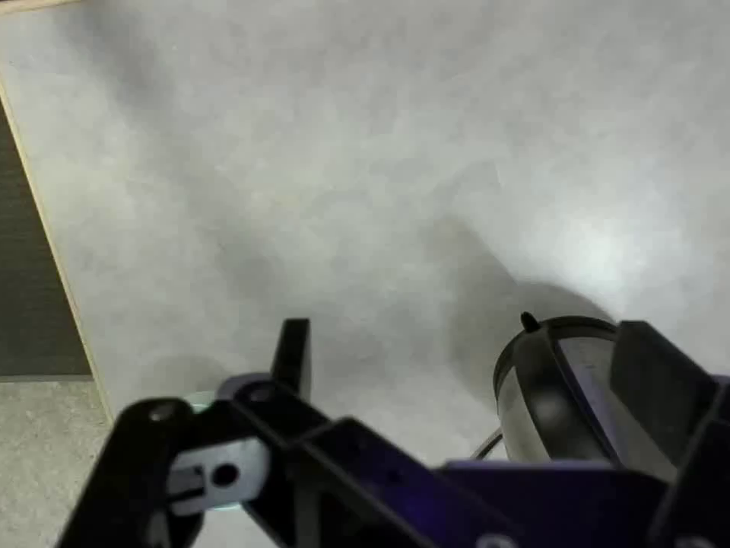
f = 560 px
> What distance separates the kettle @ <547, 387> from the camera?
Roughly 41.4 cm.
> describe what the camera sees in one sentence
A black gripper is over a pale grey tabletop, with a rounded black and silver object that looks like a kettle at lower right and something pale teal partly hidden behind the left finger.
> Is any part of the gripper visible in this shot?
Yes, it is.
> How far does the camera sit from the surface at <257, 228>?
Roughly 60.8 cm.
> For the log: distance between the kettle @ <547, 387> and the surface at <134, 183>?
Roughly 47.0 cm.
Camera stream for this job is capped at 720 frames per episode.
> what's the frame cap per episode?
720 frames
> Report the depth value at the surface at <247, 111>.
Roughly 56.2 cm.
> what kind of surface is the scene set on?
A light grey, mottled tabletop
